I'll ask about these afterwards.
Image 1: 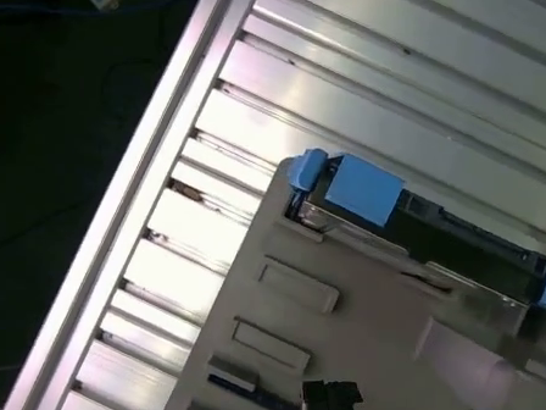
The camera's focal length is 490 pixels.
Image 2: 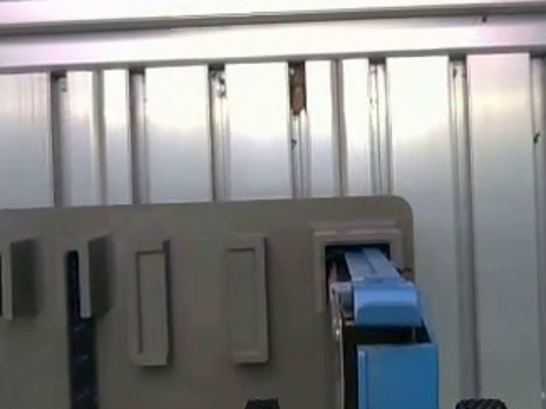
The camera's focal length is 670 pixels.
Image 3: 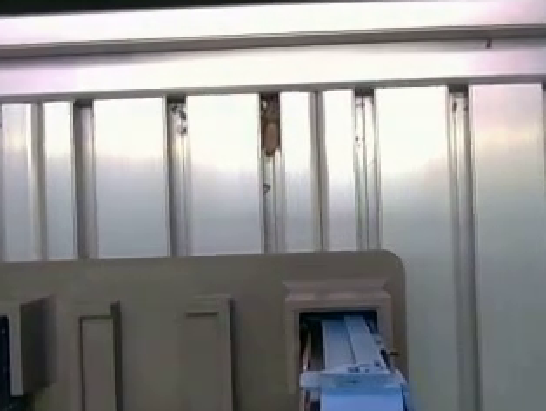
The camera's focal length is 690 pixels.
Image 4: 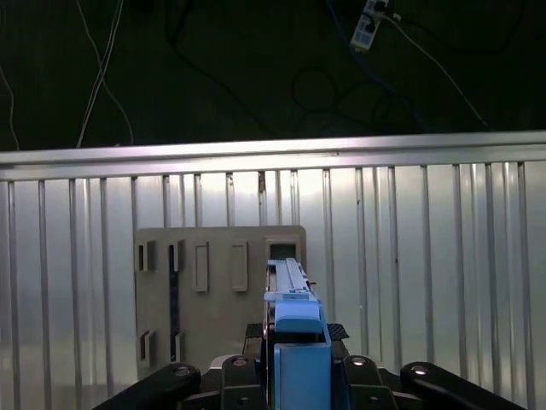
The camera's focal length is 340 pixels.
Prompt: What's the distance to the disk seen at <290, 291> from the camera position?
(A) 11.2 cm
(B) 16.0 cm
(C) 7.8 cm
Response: B

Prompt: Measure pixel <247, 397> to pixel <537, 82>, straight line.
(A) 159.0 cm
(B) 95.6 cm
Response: A

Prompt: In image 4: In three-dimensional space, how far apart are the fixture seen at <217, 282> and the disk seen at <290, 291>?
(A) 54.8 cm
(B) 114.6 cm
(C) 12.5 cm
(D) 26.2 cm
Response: D

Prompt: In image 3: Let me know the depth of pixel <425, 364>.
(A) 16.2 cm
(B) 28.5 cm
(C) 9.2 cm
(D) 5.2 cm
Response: B

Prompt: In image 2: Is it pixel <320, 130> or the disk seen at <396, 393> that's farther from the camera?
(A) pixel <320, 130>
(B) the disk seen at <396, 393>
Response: A

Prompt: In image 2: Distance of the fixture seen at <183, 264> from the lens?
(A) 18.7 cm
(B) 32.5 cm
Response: B

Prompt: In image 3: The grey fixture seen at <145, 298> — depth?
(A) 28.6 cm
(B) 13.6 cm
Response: A

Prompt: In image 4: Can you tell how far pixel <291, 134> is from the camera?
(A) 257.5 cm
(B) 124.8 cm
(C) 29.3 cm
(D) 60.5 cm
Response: B

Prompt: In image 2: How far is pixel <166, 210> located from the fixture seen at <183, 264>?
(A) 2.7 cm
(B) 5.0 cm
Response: A

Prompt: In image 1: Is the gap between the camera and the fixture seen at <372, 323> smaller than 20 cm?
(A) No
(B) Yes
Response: A

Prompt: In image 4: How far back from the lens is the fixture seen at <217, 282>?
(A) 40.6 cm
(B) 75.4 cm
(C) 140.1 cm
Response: A

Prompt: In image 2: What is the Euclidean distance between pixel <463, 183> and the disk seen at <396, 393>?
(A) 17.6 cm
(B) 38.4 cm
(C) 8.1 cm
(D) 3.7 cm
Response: A

